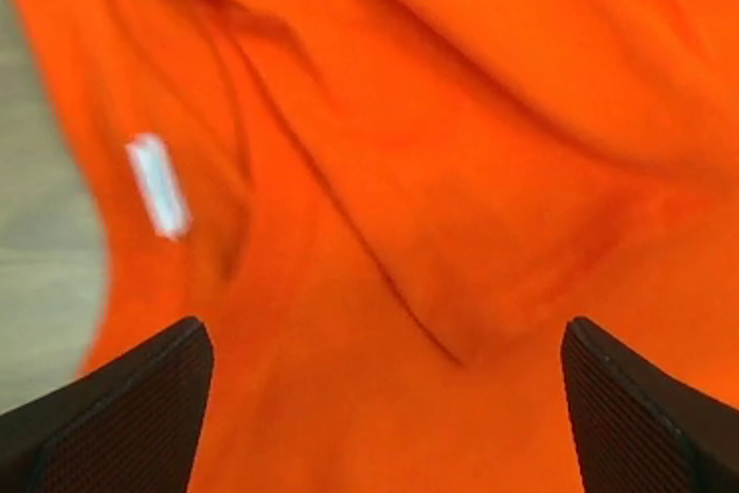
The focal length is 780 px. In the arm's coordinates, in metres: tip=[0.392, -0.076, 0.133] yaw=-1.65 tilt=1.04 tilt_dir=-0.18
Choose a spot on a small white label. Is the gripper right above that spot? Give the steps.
Small white label: at (146, 150)
Going straight down, the gripper lands at: (340, 334)
Offset right in the image ≈ -0.057 m
Offset up in the image ≈ 0.051 m
Image right, in the arm's axes = (cos(yaw), sin(yaw)) = (cos(-1.65), sin(-1.65)) = (-0.079, -0.997)
Image up, in the arm's axes = (-sin(yaw), cos(yaw)) = (0.997, -0.079)
Move = offset right * image right + offset up * image up = -0.057 * (-0.079, -0.997) + 0.051 * (0.997, -0.079) = (0.055, 0.053) m
Target = tip + move = (0.392, -0.076) + (0.055, 0.053) = (0.447, -0.023) m
Distance to move = sqrt(0.055^2 + 0.053^2) = 0.076 m
Lined up (within 0.02 m)? 0.076 >= 0.02, so no
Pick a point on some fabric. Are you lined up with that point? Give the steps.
Fabric: at (662, 50)
Going straight down, the gripper lands at: (340, 334)
Offset right in the image ≈ 0.108 m
Offset up in the image ≈ 0.097 m
Image right, in the arm's axes = (cos(yaw), sin(yaw)) = (cos(-1.65), sin(-1.65)) = (-0.079, -0.997)
Image up, in the arm's axes = (-sin(yaw), cos(yaw)) = (0.997, -0.079)
Move = offset right * image right + offset up * image up = 0.108 * (-0.079, -0.997) + 0.097 * (0.997, -0.079) = (0.088, -0.115) m
Target = tip + move = (0.392, -0.076) + (0.088, -0.115) = (0.480, -0.191) m
Distance to move = sqrt(0.088^2 + (-0.115)^2) = 0.145 m
Lined up (within 0.02 m)? 0.145 >= 0.02, so no
